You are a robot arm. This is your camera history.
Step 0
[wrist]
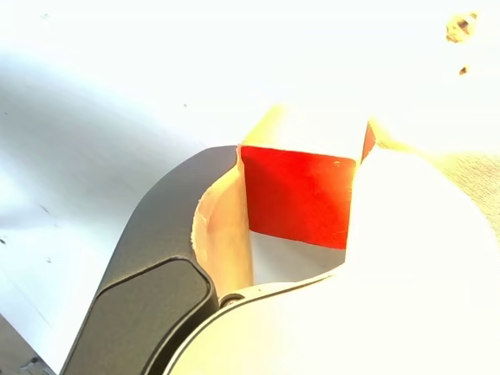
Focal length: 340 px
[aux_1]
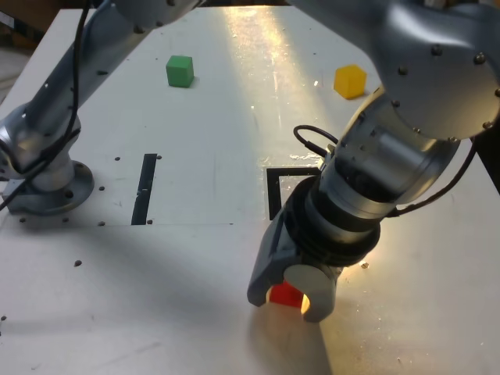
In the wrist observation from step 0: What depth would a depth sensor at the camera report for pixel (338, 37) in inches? About 4.9 inches from the camera.
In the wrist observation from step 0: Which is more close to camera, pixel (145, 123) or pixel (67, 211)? Pixel (145, 123) sits closer.
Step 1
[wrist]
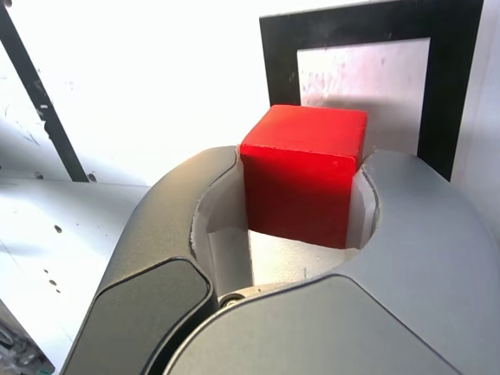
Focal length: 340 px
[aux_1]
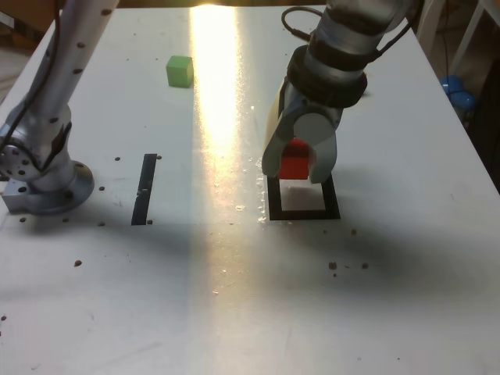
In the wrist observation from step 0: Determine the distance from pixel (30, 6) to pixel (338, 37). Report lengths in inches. roughly 6.0 inches
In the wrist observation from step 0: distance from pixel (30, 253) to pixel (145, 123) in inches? It's about 9.2 inches.
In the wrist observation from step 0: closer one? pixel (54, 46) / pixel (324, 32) Pixel (324, 32) is closer to the camera.
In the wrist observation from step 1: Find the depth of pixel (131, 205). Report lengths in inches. About 11.3 inches.
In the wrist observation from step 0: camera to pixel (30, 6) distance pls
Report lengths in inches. Roughly 6.5 inches.
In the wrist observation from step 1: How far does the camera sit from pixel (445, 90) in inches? Roughly 6.4 inches from the viewpoint.
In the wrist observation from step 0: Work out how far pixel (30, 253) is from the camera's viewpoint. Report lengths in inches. Roughly 12.7 inches from the viewpoint.
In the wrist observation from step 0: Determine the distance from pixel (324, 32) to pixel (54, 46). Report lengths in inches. Around 5.5 inches, point to point.
